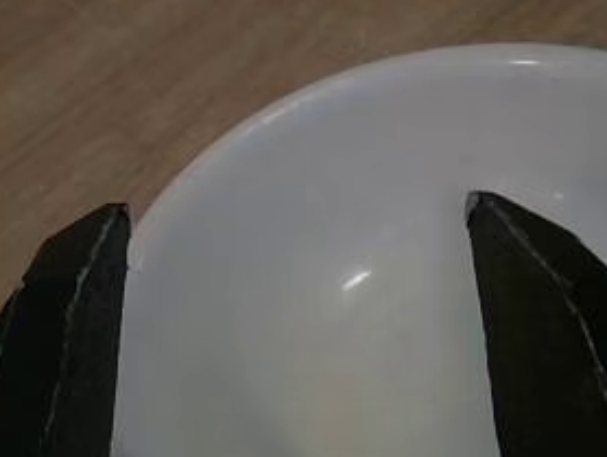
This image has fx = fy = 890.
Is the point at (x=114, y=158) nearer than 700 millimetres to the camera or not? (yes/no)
Yes.

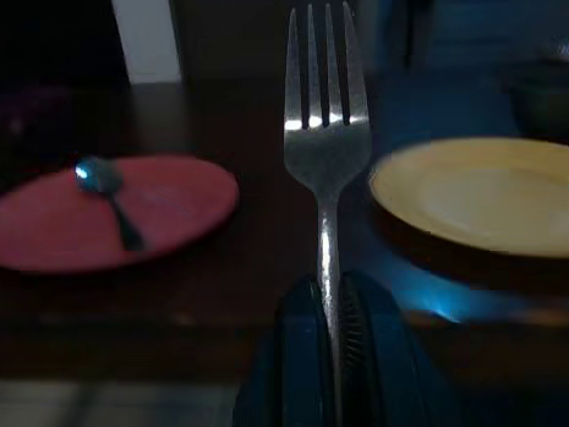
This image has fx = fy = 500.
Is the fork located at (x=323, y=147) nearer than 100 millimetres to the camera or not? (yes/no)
No.

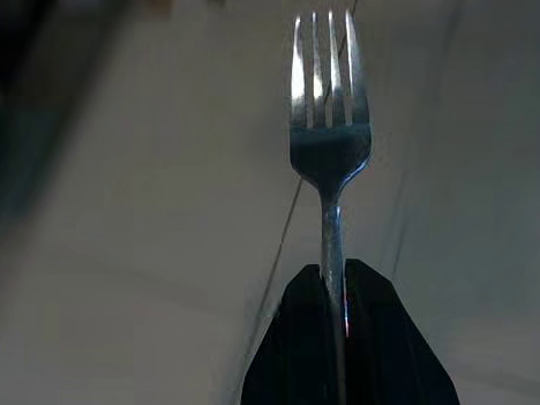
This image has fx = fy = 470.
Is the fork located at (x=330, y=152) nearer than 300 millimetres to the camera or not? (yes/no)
Yes.

